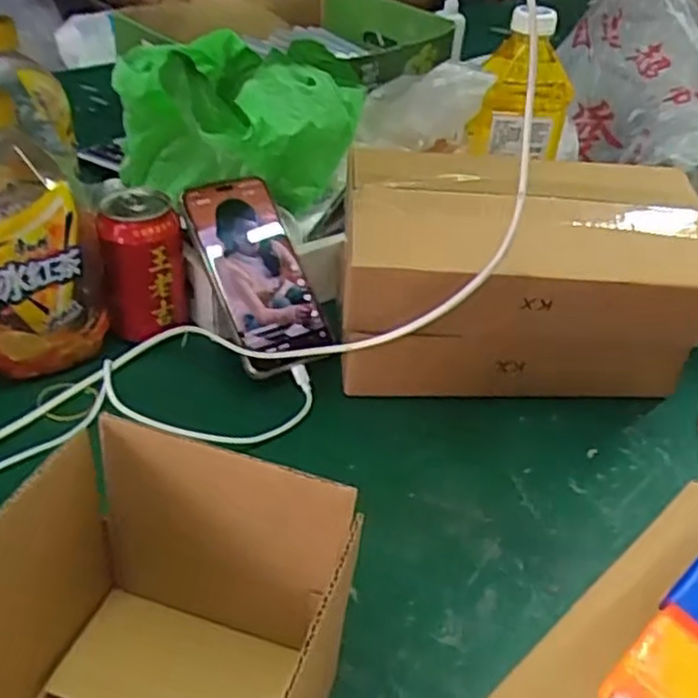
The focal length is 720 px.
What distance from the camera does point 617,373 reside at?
560mm

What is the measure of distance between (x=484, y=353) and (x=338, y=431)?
124 millimetres

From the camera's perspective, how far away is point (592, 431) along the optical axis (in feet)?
1.81

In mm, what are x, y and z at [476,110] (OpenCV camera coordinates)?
(121, -227, 686)

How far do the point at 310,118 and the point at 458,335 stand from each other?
0.20 m

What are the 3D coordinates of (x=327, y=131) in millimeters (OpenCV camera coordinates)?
(-17, -174, 579)

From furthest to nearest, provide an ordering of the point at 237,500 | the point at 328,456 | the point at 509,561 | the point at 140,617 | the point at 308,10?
the point at 308,10
the point at 328,456
the point at 509,561
the point at 140,617
the point at 237,500

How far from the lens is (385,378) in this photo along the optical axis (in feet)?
1.85

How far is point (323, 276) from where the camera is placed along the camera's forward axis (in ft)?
2.11

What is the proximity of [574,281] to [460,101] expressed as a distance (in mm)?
268

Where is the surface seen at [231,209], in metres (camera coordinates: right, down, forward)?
(-0.095, -0.112, 0.583)

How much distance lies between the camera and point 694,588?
25.2cm

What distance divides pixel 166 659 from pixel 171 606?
0.113ft

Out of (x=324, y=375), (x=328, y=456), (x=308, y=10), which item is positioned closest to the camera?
(x=328, y=456)

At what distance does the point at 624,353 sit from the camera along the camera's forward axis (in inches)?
21.31

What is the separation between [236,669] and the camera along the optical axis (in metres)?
0.38

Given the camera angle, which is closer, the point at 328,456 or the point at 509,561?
the point at 509,561

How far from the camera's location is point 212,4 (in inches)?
42.92

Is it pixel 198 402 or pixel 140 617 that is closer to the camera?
pixel 140 617

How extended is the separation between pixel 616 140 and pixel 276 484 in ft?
2.47

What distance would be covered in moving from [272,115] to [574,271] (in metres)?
0.24

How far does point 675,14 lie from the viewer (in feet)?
2.66
